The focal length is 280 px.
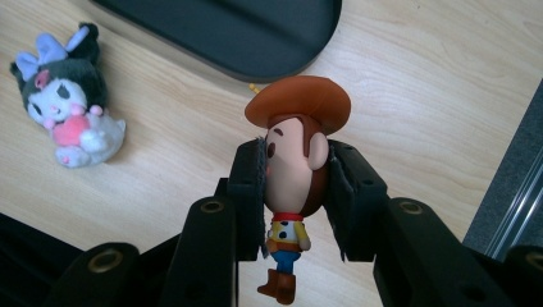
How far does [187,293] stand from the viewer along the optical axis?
0.049 meters

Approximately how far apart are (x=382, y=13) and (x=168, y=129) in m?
0.255

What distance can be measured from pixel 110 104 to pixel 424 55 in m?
0.333

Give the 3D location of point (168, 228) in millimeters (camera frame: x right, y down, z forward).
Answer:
(-106, 78, 288)

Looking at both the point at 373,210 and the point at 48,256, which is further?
the point at 48,256

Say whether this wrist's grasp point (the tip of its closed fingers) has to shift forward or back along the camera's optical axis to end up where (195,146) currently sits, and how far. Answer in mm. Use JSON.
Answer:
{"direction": "forward", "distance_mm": 176}

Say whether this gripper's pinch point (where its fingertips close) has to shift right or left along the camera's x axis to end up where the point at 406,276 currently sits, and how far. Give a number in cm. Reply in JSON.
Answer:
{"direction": "right", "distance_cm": 2.0}

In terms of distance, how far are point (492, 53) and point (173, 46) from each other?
338 millimetres

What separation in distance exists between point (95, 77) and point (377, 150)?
11.11 inches

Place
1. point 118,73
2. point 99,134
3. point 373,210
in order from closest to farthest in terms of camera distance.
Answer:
point 373,210, point 99,134, point 118,73

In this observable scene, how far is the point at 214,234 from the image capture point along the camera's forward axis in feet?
0.207

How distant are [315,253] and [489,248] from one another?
3.377ft

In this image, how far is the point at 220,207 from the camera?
0.239ft

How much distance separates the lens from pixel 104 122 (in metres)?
0.255

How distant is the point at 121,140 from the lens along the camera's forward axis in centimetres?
26.8

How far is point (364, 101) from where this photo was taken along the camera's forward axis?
11.55 inches

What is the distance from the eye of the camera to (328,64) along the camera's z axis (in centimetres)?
29.1

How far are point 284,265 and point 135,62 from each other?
27.8 cm

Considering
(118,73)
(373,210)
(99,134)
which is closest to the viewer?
(373,210)

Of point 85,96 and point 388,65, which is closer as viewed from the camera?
point 85,96

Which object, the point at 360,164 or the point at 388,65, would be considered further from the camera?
the point at 388,65

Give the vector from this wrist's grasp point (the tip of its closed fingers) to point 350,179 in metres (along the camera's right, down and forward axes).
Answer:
(0.014, 0.001, -0.031)

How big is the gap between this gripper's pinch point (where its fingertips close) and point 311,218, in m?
0.195

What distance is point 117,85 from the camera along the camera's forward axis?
0.285 m

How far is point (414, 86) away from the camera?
0.967 feet

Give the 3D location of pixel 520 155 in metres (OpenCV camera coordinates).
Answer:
(0.872, 0.008, 0.965)

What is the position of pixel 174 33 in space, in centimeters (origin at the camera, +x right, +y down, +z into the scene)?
(-9.8, -12.2, 28.4)
